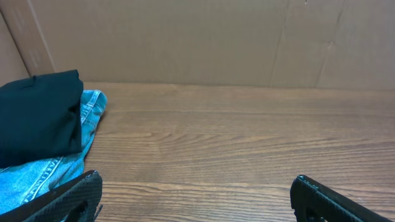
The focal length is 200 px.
> Relative to my gripper, is the denim @ (43, 176) on the left or the right?
left
> Along the approach direction, how far must the gripper still advance to reach the black shirt @ (37, 117)?
18.6 cm
> By how much should the gripper move forward to bring its tips level with the denim @ (43, 176)?
12.4 cm
